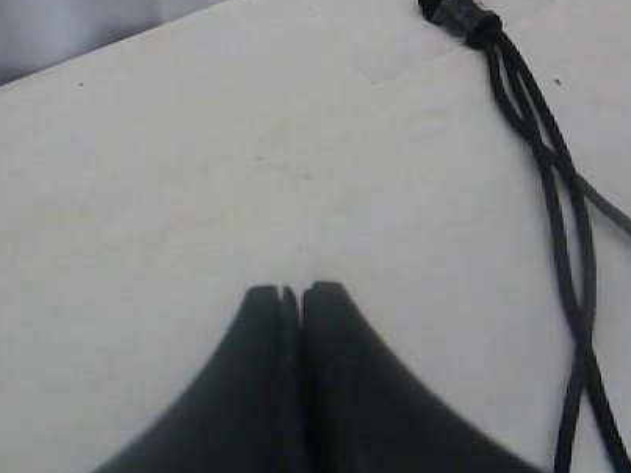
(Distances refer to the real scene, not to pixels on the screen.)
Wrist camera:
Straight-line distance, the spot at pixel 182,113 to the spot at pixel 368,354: 42.7 centimeters.
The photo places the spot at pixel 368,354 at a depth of 9.4 centimeters.
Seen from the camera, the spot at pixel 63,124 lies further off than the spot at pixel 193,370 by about 11.2 centimeters.
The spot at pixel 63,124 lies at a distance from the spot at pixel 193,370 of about 20.9 centimeters.
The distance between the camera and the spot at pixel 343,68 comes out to 50.8 centimeters.
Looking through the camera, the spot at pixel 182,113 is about 49.9 centimeters away.
